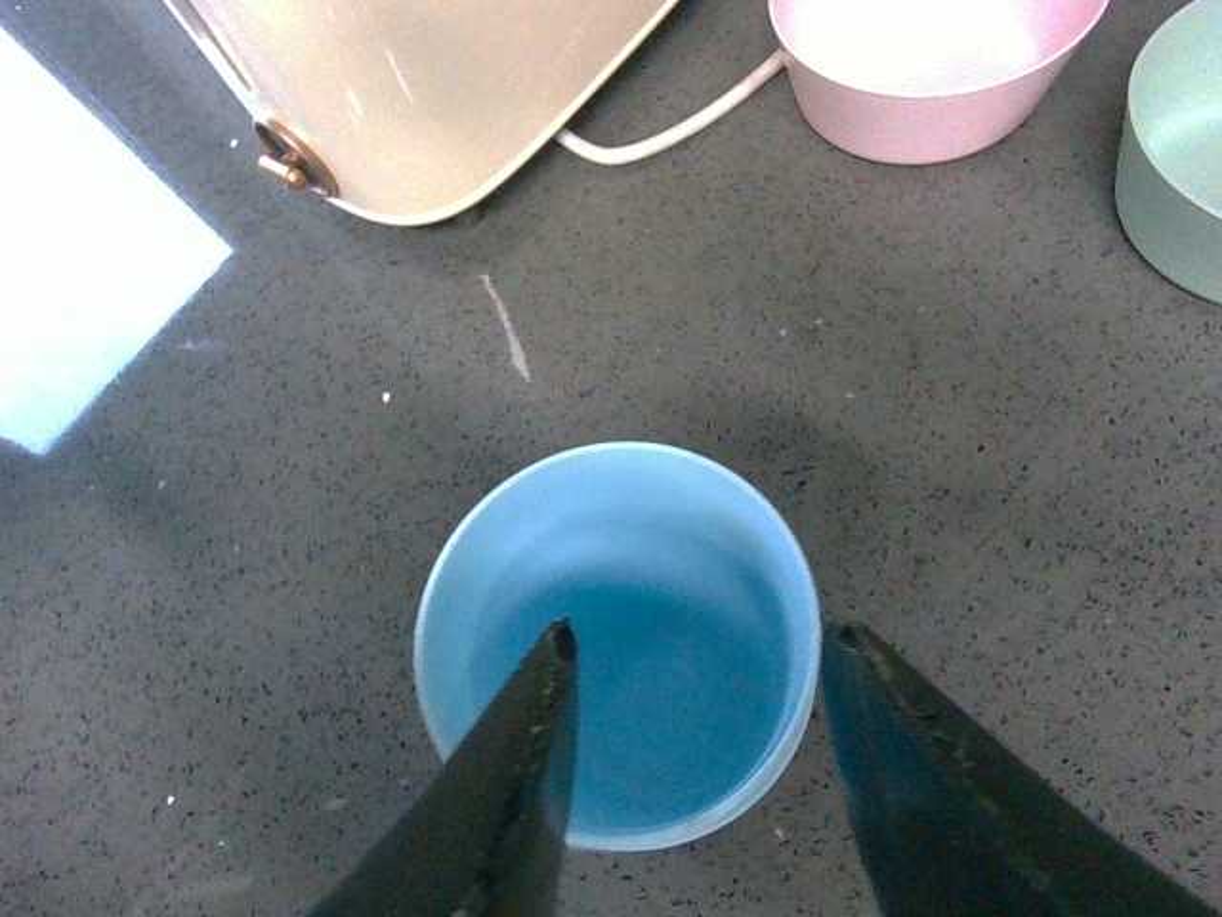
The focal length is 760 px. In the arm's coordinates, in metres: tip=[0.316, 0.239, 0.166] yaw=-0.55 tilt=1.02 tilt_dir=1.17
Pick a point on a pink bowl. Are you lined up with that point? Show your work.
Pink bowl: pixel (913, 71)
Going straight down, the gripper lands at: (745, 759)
Error right in the picture ≈ 0.086 m
Error up in the picture ≈ 0.259 m
Picture right, in the arm's axes = (cos(yaw), sin(yaw)) = (cos(-0.55), sin(-0.55)) = (0.853, -0.523)
Picture up, in the arm's axes = (-sin(yaw), cos(yaw)) = (0.523, 0.853)
Move = error right × picture right + error up × picture up = 0.086 × (0.853, -0.523) + 0.259 × (0.523, 0.853) = (0.209, 0.176) m
Target = tip + move = (0.316, 0.239) + (0.209, 0.176) = (0.525, 0.415) m
Length of the move = √(0.209² + 0.176²) = 0.273 m
Lined up (within 0.02 m)? 0.273 ≥ 0.02, so no
